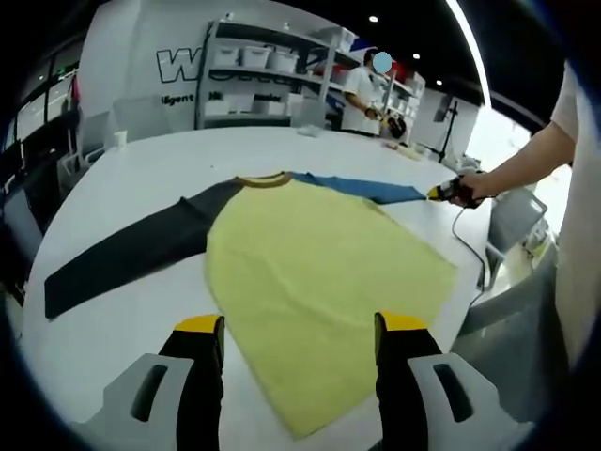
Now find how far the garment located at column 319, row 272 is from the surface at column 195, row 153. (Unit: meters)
The surface at column 195, row 153 and the garment located at column 319, row 272 are 0.549 meters apart.
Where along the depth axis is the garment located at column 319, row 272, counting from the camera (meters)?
The estimated depth of the garment located at column 319, row 272 from the camera is 0.247 meters.
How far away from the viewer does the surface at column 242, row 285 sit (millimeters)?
In camera coordinates, the surface at column 242, row 285 has a depth of 210 millimeters.
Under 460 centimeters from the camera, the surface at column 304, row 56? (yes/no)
Yes.
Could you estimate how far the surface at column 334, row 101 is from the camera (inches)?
From the lens, the surface at column 334, row 101 is about 119.6 inches away.
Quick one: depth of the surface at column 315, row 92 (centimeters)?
The estimated depth of the surface at column 315, row 92 from the camera is 267.1 centimeters.
